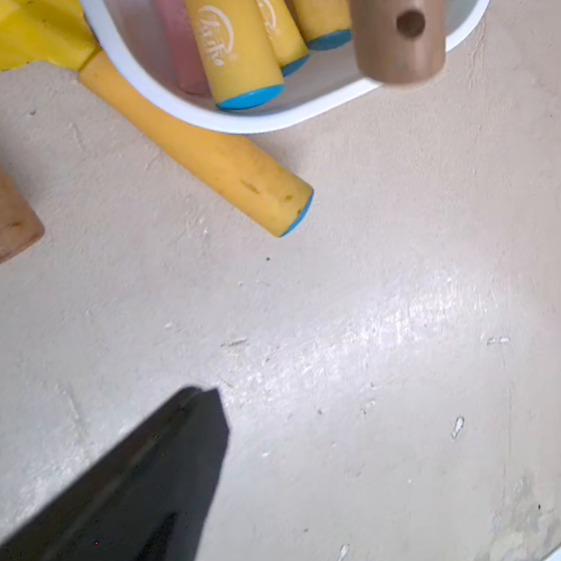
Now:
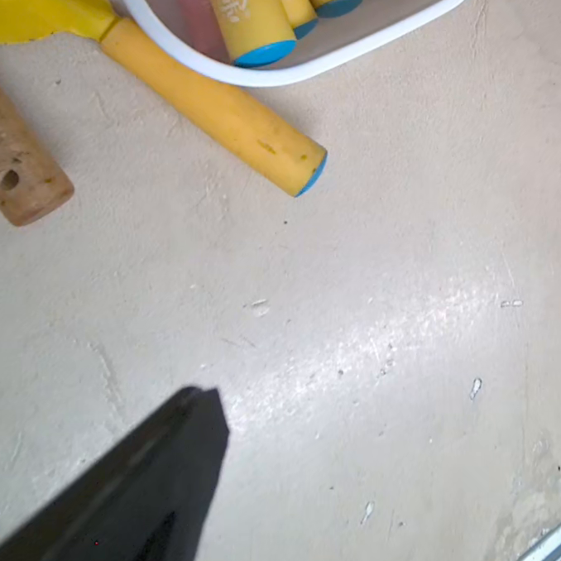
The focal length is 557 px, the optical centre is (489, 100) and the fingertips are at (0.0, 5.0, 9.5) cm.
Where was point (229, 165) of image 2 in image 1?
[211, 200]
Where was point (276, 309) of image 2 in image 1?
[255, 348]
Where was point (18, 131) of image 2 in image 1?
out of view
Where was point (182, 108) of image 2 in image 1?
[163, 144]
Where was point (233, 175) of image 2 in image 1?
[215, 210]
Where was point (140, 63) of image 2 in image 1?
[119, 97]
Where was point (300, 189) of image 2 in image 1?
[284, 229]
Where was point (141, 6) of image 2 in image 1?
[118, 51]
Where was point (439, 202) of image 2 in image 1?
[428, 237]
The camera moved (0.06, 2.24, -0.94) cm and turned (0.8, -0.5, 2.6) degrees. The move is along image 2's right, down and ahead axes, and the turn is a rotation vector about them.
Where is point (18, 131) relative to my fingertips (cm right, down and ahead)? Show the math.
Same point in image 1: out of view, so can't triangulate
Depth by eye ≈ 20.1 cm
Right of the camera = (x - centre x) · depth / focal length = (18 - 489) · 20.1 / 557 = -17.0 cm
Down from the camera = (y - centre y) · depth / focal length = (131 - 100) · 20.1 / 557 = 1.1 cm
Offset = (right, down, depth) - fingertips = (-17.0, 1.1, 20.1) - (0.0, 5.0, 9.5) = (-17.0, -3.9, 10.6) cm
Would closing now pinch that exact spot? no
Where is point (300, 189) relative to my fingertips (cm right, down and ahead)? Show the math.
Same point in image 1: (284, 229)
Lens distortion: small
Without the rotation = (284, 229) rotated by (-0.8, 0.5, -2.6) degrees = (295, 246)
Disparity in y = 246 - 189 = 57 px
Pixels from centre = 246 - 100 = 146 px
Depth = (focal length · move down - pixels from centre · move ahead) / disparity = (557 · 2.24 - 146 · (-0.94)) / 57 = (1247.68 - (-137.24)) / 57 = 1384.92 / 57 = 24.3 cm
Right of the camera ≈ -8.2 cm
Down from the camera ≈ 3.6 cm
Offset = (right, down, depth) - fingertips = (-8.2, 3.6, 24.3) - (0.0, 5.0, 9.5) = (-8.2, -1.4, 14.8) cm
Would closing now pinch that exact spot? no
